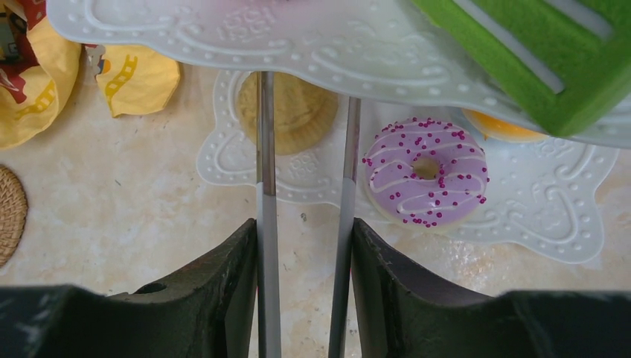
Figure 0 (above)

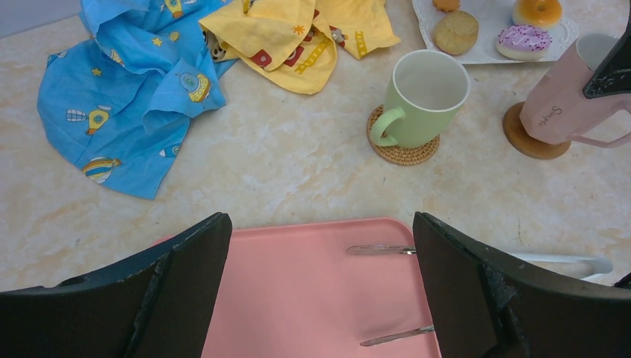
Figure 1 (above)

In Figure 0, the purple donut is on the right.
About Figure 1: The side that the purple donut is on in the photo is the right.
